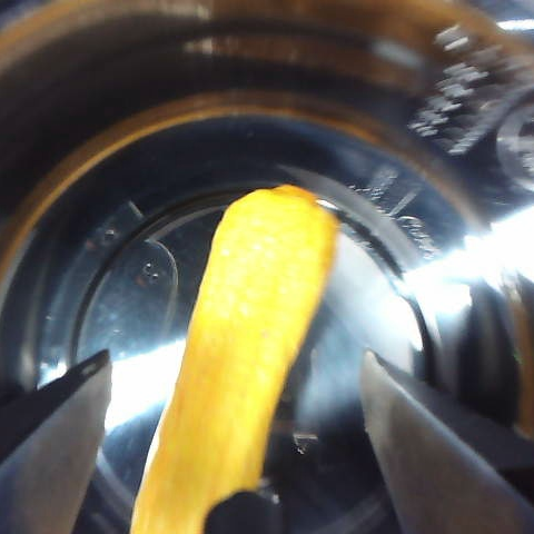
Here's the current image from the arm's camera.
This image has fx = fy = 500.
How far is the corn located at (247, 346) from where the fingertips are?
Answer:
0.6 cm
